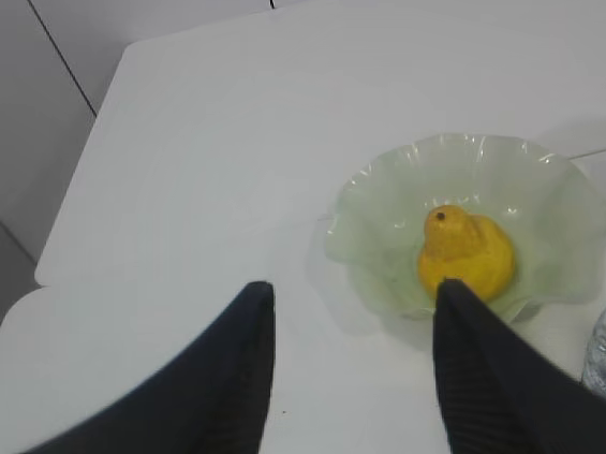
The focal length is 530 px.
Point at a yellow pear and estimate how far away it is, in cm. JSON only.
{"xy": [467, 252], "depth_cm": 38.0}
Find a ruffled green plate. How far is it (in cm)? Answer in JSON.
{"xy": [536, 169], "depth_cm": 46.3}
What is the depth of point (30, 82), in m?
1.00
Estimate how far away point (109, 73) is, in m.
1.02
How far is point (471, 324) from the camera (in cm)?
9.6
